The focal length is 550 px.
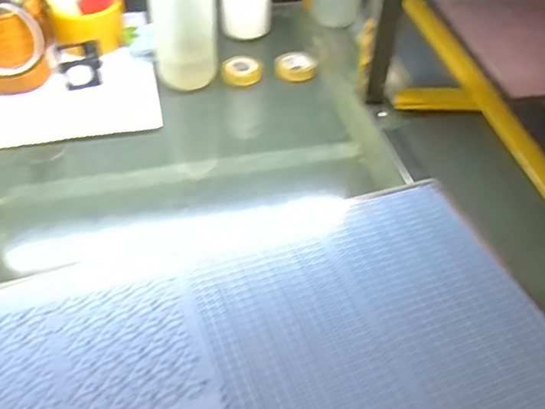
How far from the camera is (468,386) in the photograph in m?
0.432

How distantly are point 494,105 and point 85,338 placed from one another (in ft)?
1.793

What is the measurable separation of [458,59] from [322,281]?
1.398 feet

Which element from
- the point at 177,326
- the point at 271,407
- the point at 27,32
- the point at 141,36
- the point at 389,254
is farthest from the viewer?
the point at 141,36

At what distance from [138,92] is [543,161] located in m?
0.491

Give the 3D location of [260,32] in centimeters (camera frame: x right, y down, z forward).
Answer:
(-1.7, -24.6, 79.5)

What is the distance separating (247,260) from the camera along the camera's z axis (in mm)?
516

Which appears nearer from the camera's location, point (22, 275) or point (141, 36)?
point (22, 275)

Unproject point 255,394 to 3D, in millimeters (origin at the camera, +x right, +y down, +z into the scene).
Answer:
(-13, 144, 420)

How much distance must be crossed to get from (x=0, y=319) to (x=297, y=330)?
0.246 metres

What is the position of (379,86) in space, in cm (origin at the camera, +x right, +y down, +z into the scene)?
(13.4, -14.9, 69.7)

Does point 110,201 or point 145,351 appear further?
point 110,201

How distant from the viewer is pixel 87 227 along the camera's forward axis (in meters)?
0.537

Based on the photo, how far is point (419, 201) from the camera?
586 mm

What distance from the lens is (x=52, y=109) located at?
0.667m

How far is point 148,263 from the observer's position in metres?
0.509

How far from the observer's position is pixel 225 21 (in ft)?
2.560

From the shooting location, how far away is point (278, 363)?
441 millimetres

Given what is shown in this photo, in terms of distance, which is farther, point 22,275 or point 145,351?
point 22,275

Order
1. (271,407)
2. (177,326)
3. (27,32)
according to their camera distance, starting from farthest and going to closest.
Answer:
(27,32)
(177,326)
(271,407)

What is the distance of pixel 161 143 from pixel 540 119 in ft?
1.578

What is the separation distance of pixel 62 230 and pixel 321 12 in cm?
52.0

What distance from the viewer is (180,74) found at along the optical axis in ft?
2.278
